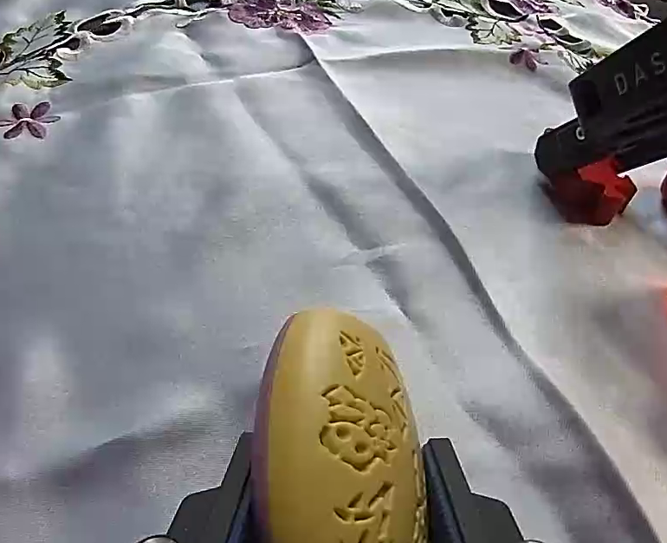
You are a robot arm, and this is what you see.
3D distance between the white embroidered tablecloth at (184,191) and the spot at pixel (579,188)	0.150 m
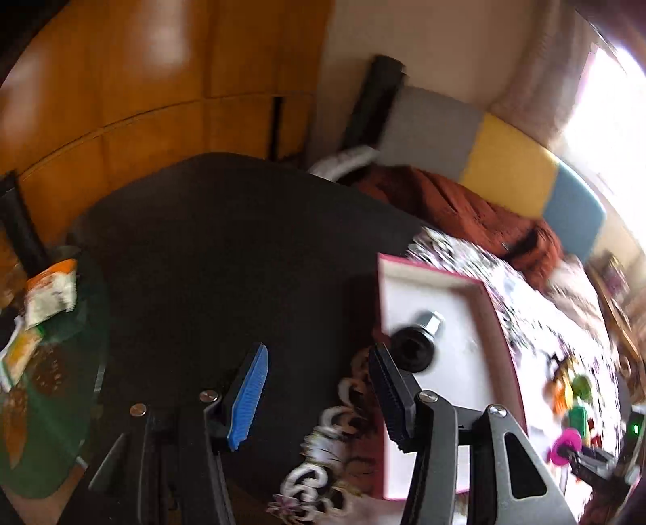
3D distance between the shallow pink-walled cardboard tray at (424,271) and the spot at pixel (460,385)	0.172 m
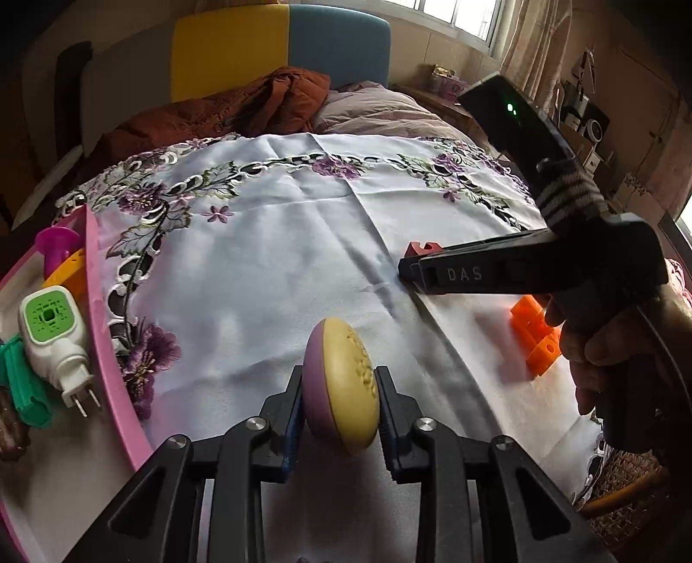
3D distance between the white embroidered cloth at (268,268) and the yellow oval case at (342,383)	0.119 m
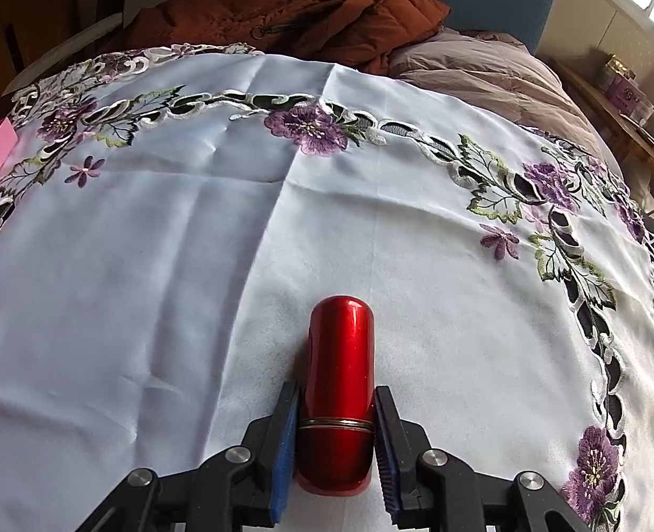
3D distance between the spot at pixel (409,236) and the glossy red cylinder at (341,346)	0.084 m
